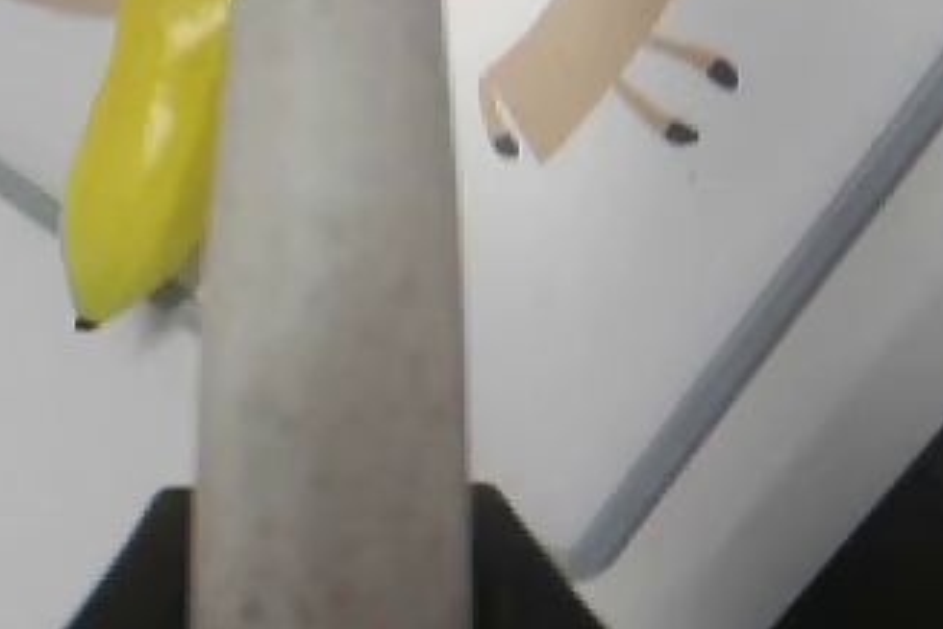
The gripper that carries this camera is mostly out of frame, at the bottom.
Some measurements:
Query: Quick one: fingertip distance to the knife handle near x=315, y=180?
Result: 4.5 cm.
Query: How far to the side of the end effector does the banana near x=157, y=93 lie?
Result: Left 3.5 cm.
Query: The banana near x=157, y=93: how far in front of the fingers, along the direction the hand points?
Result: 20.4 cm.
